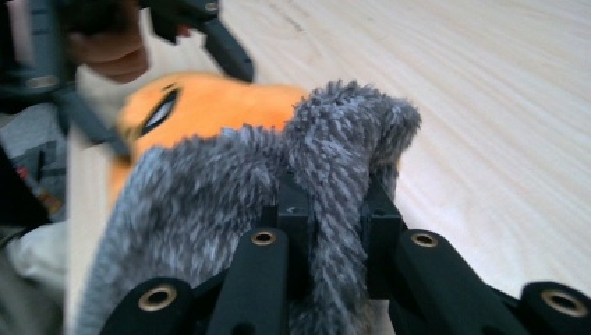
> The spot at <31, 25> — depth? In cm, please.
Somewhere near 13.7cm.
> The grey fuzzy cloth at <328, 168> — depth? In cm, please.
Somewhere near 8.2cm.
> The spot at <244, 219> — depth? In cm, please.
Somewhere near 9.3cm.
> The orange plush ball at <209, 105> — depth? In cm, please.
Somewhere near 14.4cm.
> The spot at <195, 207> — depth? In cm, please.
Somewhere near 9.3cm.
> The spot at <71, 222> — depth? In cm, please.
Somewhere near 21.6cm.
